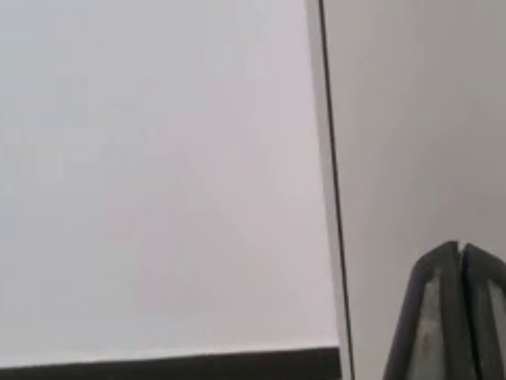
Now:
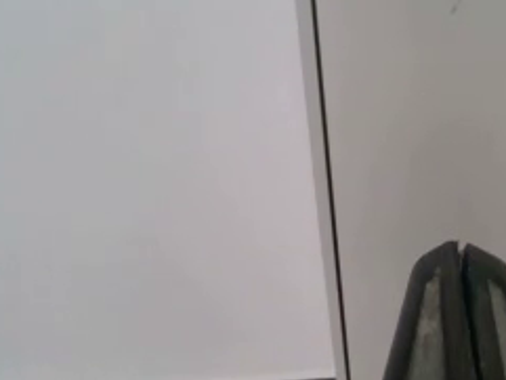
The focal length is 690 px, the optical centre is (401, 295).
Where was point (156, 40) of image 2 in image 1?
[172, 18]
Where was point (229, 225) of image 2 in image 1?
[238, 196]
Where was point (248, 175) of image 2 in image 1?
[256, 147]
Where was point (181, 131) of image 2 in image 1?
[194, 104]
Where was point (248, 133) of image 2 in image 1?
[257, 106]
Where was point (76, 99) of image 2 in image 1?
[97, 74]
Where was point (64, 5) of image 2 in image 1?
out of view
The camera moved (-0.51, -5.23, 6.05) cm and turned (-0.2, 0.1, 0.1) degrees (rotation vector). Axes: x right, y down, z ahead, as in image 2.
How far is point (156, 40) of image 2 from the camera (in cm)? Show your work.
Same point in image 1: (172, 18)
Lens distortion: small
With the camera's turn undone = (172, 18) rotated by (0.2, -0.1, -0.1) degrees = (170, 15)
Parallax in y = 15 - 40 = -25 px
Pixels from centre = 15 - 295 = -280 px
Depth = (focal length * move down - pixels from centre * move ahead) / parallax = (690 * (-5.23) - (-280) * 6.05) / (-25) = (-3608.7 - (-1694)) / (-25) = -1914.7 / (-25) = 76.6 cm
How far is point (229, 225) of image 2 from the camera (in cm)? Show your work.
Same point in image 1: (238, 196)
Lens distortion: small
With the camera's turn undone = (238, 196) rotated by (0.2, -0.1, -0.1) degrees = (236, 194)
Parallax in y = 194 - 225 = -31 px
Pixels from centre = 194 - 295 = -101 px
Depth = (focal length * move down - pixels from centre * move ahead) / parallax = (690 * (-5.23) - (-101) * 6.05) / (-31) = (-3608.7 - (-611.05)) / (-31) = -2997.65 / (-31) = 96.7 cm
